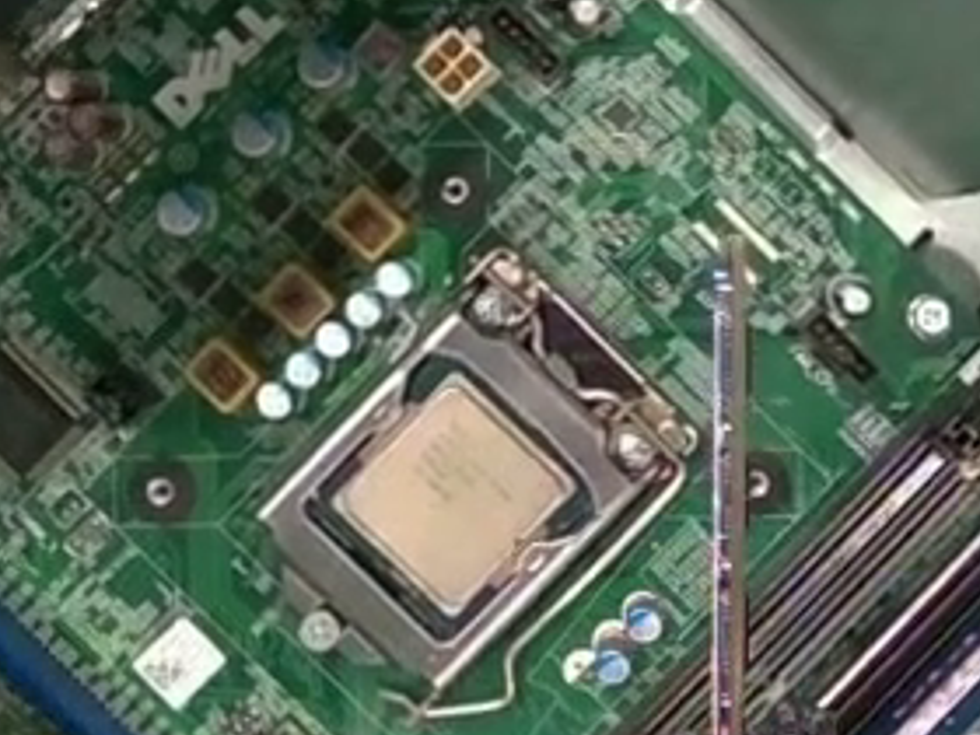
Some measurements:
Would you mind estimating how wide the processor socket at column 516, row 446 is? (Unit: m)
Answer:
Approximately 0.046 meters
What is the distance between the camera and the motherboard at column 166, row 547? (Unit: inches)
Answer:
Approximately 9.8 inches
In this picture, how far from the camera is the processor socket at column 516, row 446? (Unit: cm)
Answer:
Approximately 24.4 centimeters
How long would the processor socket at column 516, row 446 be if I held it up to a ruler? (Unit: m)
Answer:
Approximately 0.067 meters
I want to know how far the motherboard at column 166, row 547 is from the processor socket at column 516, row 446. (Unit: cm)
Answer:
Approximately 6.6 centimeters
